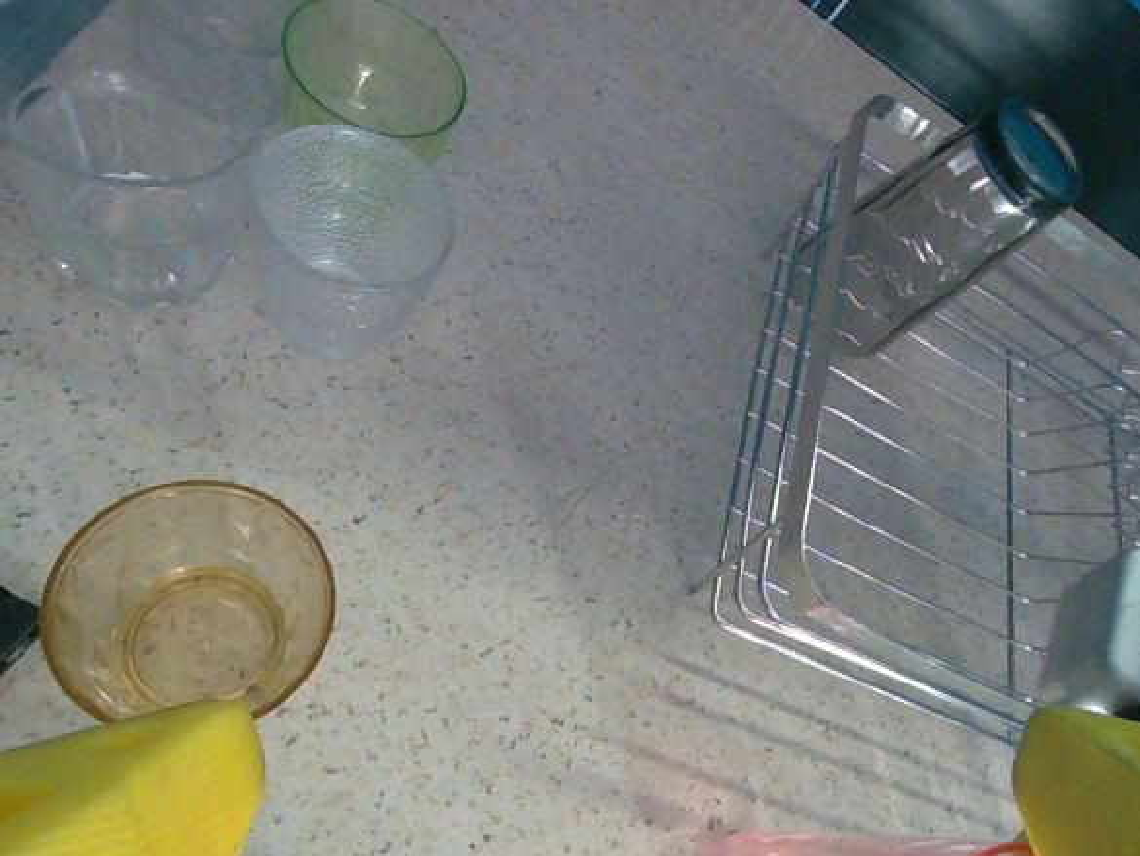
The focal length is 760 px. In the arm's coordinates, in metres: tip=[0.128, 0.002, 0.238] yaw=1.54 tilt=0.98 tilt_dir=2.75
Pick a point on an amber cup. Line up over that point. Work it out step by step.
Amber cup: at (186, 599)
Spot straight below the gripper: (344, 778)
Offset right in the picture: about -0.066 m
Offset up in the picture: about 0.060 m
Picture right, in the arm's axes = (cos(yaw), sin(yaw)) = (cos(1.54), sin(1.54)) = (0.031, 1.000)
Picture up, in the arm's axes = (-sin(yaw), cos(yaw)) = (-1.000, 0.031)
Move = offset right * picture right + offset up * picture up = -0.066 * (0.031, 1.000) + 0.060 * (-1.000, 0.031) = (-0.062, -0.064) m
Goal = tip + move = (0.128, 0.002) + (-0.062, -0.064) = (0.066, -0.062) m
Distance to move = sqrt((-0.062)^2 + (-0.064)^2) = 0.089 m
Lined up already (within 0.02 m)? 0.089 >= 0.02, so no
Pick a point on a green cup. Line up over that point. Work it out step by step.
Green cup: at (373, 75)
Spot straight below the gripper: (344, 778)
Offset right in the picture: about -0.041 m, ignoring height (the point only appears right of the landing spot because of the viewpoint)
Offset up in the picture: about 0.300 m
Picture right, in the arm's axes = (cos(yaw), sin(yaw)) = (cos(1.54), sin(1.54)) = (0.031, 1.000)
Picture up, in the arm's axes = (-sin(yaw), cos(yaw)) = (-1.000, 0.031)
Move = offset right * picture right + offset up * picture up = -0.041 * (0.031, 1.000) + 0.300 * (-1.000, 0.031) = (-0.301, -0.032) m
Goal = tip + move = (0.128, 0.002) + (-0.301, -0.032) = (-0.173, -0.030) m
Distance to move = sqrt((-0.301)^2 + (-0.032)^2) = 0.303 m
Lined up already (within 0.02 m)? 0.303 >= 0.02, so no
